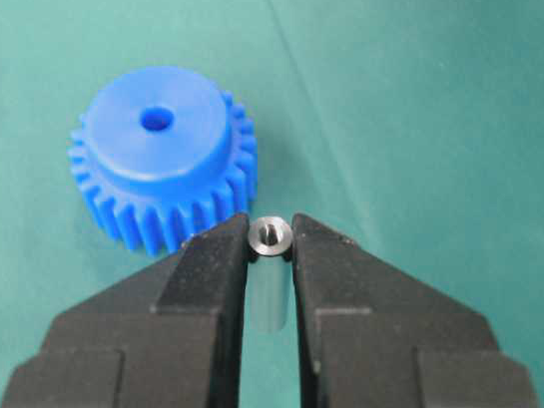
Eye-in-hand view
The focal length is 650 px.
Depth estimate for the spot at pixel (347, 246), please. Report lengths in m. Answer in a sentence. The distance between the camera and the spot at pixel (347, 246) comes out to 0.125 m.
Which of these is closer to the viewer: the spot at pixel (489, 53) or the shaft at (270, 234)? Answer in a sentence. Of the spot at pixel (489, 53) and the shaft at (270, 234), the shallower in depth is the shaft at (270, 234).
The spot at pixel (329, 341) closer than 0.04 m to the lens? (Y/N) N.
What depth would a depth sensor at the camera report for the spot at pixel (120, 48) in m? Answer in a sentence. The image puts the spot at pixel (120, 48) at a depth of 0.350 m.
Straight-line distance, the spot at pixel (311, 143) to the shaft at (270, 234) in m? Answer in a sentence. The real-world distance between the spot at pixel (311, 143) and the shaft at (270, 234) is approximately 0.171 m.
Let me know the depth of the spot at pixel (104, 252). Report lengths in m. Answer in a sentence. The distance between the lens and the spot at pixel (104, 252) is 0.281 m.
